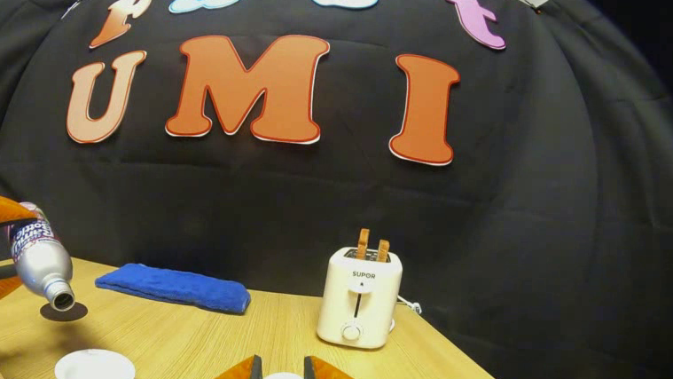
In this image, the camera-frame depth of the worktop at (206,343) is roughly 341 mm.
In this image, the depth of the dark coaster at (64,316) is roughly 267 mm.
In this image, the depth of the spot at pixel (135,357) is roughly 245 mm.
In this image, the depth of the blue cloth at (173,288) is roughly 498 mm.
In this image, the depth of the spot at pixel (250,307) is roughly 534 mm.
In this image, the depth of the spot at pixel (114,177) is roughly 584 mm.
